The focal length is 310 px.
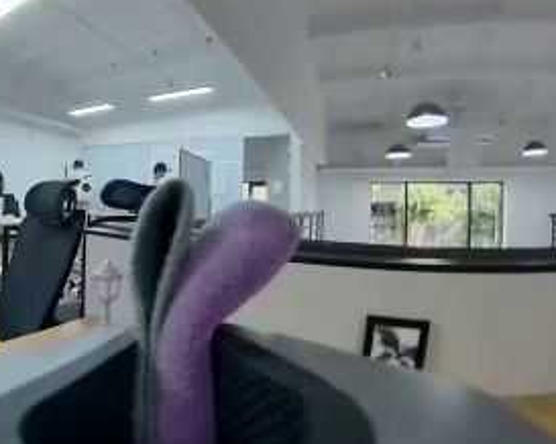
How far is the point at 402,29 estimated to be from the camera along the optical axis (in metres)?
3.681

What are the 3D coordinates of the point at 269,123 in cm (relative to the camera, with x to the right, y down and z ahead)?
(-8.5, -163.4, 502.8)

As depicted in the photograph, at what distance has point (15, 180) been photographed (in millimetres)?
4176

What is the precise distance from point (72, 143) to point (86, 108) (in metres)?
0.743

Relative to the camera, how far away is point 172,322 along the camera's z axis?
8.8 centimetres

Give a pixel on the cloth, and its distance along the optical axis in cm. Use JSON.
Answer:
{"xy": [184, 369], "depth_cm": 8.8}

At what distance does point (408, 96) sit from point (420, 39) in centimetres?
148.5

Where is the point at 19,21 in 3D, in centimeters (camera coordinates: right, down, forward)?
(-323.2, -262.9, 248.2)

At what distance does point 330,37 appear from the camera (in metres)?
3.822

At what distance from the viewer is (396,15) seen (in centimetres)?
339.5

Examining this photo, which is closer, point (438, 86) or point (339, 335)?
point (339, 335)

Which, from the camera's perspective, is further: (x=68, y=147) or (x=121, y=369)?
(x=68, y=147)

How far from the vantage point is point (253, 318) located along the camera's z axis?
2.108 feet

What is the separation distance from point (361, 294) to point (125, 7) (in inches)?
158.21

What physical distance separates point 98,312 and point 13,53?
16.817ft

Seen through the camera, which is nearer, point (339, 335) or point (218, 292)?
point (218, 292)

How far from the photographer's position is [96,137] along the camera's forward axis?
490.0cm

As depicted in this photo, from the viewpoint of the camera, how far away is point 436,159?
19.459ft
